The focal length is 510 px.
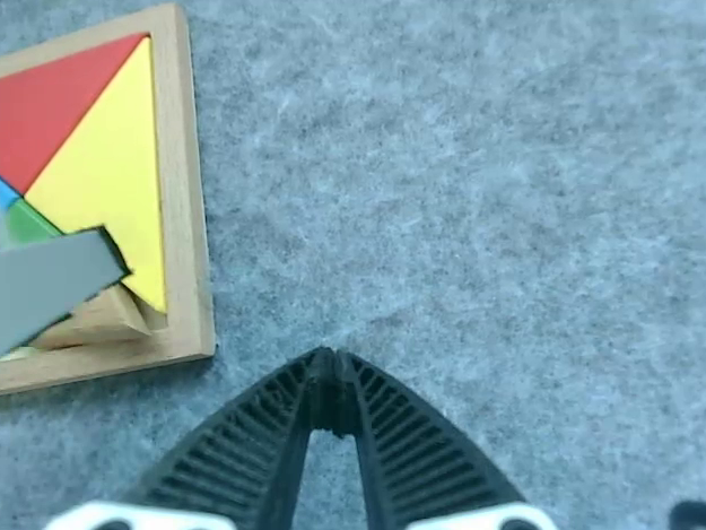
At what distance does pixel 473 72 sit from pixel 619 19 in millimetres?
43

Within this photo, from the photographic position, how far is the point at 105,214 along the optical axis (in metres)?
0.162

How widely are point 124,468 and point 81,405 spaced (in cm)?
2.5

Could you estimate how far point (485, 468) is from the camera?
0.269 feet

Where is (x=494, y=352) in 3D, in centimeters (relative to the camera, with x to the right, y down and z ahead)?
(3.8, 2.3, 13.5)

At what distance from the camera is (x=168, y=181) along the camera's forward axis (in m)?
0.160

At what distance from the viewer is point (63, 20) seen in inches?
7.70

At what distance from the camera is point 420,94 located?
0.155 meters

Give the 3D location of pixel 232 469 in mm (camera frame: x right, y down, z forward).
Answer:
(-19, 32, 82)

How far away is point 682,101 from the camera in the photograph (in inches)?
5.36

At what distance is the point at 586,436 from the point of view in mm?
126

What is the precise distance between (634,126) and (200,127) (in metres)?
0.132

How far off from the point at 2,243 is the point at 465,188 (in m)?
0.148

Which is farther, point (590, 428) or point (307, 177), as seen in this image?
point (307, 177)

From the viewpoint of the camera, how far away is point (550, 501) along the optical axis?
125mm

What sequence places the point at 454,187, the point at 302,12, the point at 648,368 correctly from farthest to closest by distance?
the point at 302,12
the point at 454,187
the point at 648,368

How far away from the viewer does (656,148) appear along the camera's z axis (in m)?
0.135

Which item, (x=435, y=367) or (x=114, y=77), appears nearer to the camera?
(x=435, y=367)

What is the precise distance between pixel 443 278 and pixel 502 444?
1.81 inches

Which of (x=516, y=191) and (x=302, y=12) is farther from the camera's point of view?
(x=302, y=12)

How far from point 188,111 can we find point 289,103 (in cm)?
3.3

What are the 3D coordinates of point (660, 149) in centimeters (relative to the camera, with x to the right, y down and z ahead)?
(8.2, -3.1, 13.5)

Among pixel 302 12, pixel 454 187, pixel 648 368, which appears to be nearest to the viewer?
pixel 648 368
